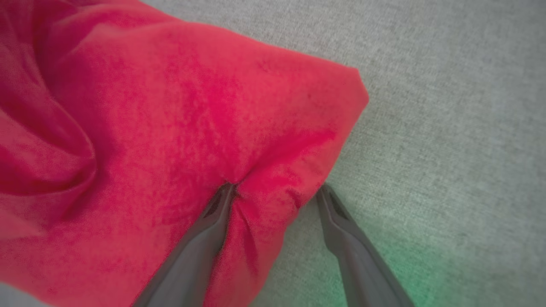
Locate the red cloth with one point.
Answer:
(171,106)

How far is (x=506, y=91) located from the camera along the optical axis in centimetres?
8.8
